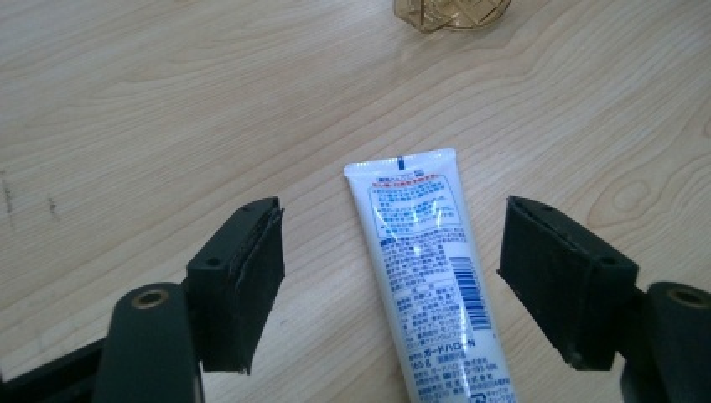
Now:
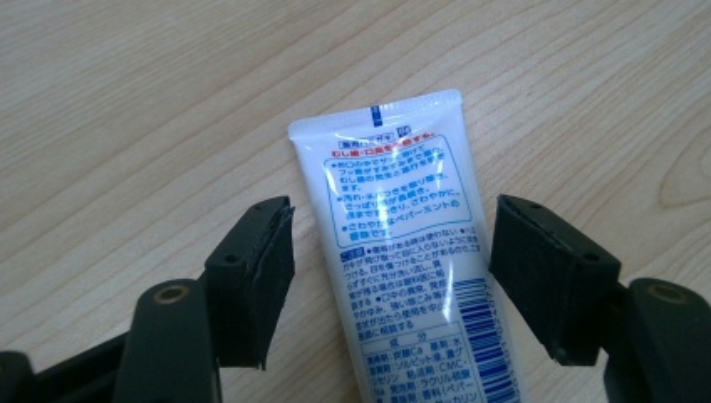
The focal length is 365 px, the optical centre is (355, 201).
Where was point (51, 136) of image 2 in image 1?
[186, 169]
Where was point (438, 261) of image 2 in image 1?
[441, 245]
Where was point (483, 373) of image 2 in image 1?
[468, 310]
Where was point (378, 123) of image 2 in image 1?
[402, 167]
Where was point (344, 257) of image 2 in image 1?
[382, 244]
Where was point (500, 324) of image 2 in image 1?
[479, 284]
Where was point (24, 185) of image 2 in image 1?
[168, 198]
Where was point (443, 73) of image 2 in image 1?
[444, 138]
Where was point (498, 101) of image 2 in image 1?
[480, 157]
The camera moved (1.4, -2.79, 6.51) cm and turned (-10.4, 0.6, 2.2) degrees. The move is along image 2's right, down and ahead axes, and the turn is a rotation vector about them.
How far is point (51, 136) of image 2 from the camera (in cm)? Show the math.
Match in image 1: (186, 169)
Lens distortion: small
With the camera's turn undone = (186, 169) rotated by (10.4, -0.6, -2.2) degrees = (173, 107)
Disparity in x = 173 - 51 = 122 px
Pixels from centre = 173 - 355 = -182 px
Depth = (focal length * move right - pixels from centre * move ahead) / disparity = (365 * 1.4 - (-182) * 6.51) / 122 = (511 - (-1184.82)) / 122 = 1695.82 / 122 = 13.9 cm
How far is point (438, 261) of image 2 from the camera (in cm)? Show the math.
Match in image 1: (441, 245)
Lens distortion: small
With the camera's turn undone = (441, 245) rotated by (10.4, -0.6, -2.2) degrees = (437, 175)
Disparity in y = 175 - 261 = -86 px
Pixels from centre = 175 - 201 = -26 px
Depth = (focal length * move down - pixels from centre * move ahead) / disparity = (365 * (-2.79) - (-26) * 6.51) / (-86) = (-1018.35 - (-169.26)) / (-86) = -849.09 / (-86) = 9.9 cm
